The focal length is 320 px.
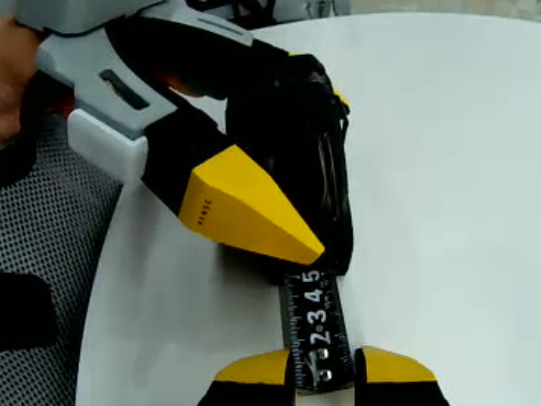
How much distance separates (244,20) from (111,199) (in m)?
0.91

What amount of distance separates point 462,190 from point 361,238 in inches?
2.81

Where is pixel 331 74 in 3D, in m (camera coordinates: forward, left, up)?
(0.280, -0.054, 0.120)

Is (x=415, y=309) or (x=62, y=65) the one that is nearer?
(x=62, y=65)

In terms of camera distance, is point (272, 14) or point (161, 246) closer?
point (161, 246)

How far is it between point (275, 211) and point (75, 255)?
176 mm

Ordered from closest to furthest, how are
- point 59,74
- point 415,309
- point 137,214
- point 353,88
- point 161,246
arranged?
point 59,74 → point 415,309 → point 161,246 → point 137,214 → point 353,88

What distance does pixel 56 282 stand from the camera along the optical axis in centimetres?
18.1

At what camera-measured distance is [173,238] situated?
19.3 cm

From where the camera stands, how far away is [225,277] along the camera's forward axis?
0.17 metres

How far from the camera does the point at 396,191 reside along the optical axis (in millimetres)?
178

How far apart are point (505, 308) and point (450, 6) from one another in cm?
337.6

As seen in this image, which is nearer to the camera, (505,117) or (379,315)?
(379,315)

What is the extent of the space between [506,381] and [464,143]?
15.8 cm

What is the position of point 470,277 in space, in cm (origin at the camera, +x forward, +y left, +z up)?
(13.3, -9.7, -3.9)

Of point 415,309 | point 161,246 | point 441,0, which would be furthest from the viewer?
point 441,0

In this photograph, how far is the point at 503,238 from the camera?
140mm

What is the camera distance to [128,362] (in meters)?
0.15

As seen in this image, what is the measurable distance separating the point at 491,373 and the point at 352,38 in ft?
1.18

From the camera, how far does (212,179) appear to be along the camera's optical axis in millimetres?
107

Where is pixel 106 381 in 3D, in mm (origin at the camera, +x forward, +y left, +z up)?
(140, 94, -96)

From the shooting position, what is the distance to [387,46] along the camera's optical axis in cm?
30.6

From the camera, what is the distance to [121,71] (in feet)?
0.37
